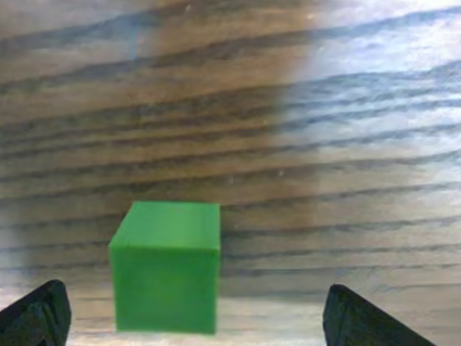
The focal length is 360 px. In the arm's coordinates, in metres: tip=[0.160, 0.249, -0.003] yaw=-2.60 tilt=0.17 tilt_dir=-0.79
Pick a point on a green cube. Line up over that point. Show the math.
Green cube: at (165, 265)
Spot straight below the gripper: (195, 302)
Offset right in the picture: about -0.008 m
Offset up in the picture: about 0.019 m
Picture right, in the arm's axes = (cos(yaw), sin(yaw)) = (cos(-2.60), sin(-2.60)) = (-0.857, -0.516)
Picture up, in the arm's axes = (-sin(yaw), cos(yaw)) = (0.516, -0.857)
Move = offset right * picture right + offset up * picture up = -0.008 * (-0.857, -0.516) + 0.019 * (0.516, -0.857) = (0.017, -0.012) m
Target = tip + move = (0.160, 0.249) + (0.017, -0.012) = (0.177, 0.237) m
Length of the move = sqrt(0.017^2 + (-0.012)^2) = 0.021 m
Already lined up (within 0.02 m)? 0.021 >= 0.02, so no
